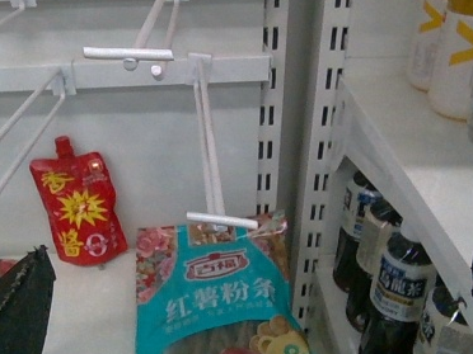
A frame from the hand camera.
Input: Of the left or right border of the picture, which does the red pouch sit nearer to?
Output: Left.
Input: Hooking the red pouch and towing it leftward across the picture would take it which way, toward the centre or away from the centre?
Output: Away from the centre.
